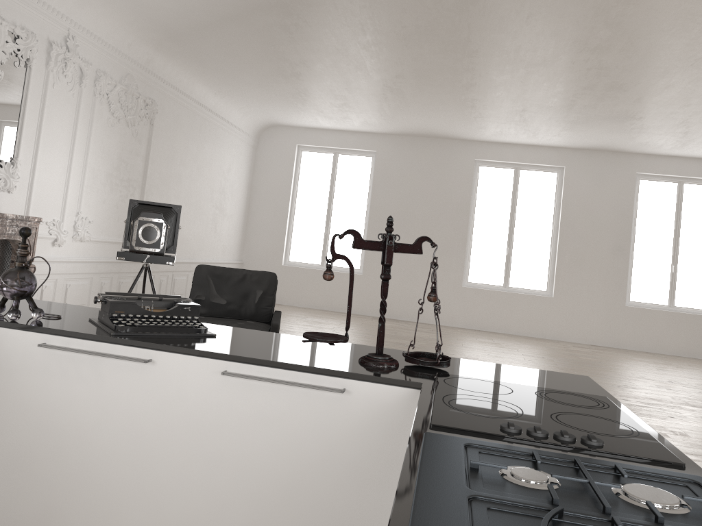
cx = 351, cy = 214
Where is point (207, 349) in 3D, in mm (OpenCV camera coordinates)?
(-445, 419, 1876)

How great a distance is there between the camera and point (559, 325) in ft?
39.1

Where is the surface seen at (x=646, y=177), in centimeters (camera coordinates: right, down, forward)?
(586, -74, 1201)

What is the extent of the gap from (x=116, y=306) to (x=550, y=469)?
1.53m

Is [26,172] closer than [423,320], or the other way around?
[26,172]

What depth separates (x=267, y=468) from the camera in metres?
1.79

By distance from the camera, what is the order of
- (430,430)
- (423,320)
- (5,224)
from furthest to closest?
(423,320) → (5,224) → (430,430)

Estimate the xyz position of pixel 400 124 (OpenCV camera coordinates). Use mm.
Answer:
(951, -1739, 11756)

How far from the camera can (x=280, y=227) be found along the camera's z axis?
1300 cm

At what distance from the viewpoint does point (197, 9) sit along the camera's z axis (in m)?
6.97

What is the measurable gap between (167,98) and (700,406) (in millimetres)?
8022

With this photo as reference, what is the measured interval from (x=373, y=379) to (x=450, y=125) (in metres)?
9.97

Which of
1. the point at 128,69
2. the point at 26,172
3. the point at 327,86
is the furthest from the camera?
the point at 327,86

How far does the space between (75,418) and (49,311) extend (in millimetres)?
555

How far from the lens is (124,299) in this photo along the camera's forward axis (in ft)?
7.03

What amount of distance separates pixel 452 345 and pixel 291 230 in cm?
499

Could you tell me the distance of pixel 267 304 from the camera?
584cm

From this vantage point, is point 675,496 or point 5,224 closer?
point 675,496

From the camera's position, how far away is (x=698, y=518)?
932 millimetres

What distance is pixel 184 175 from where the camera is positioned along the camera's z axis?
9941mm

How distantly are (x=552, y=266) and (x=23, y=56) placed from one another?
9885mm

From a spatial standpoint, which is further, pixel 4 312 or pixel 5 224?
pixel 5 224

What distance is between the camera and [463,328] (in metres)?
12.1
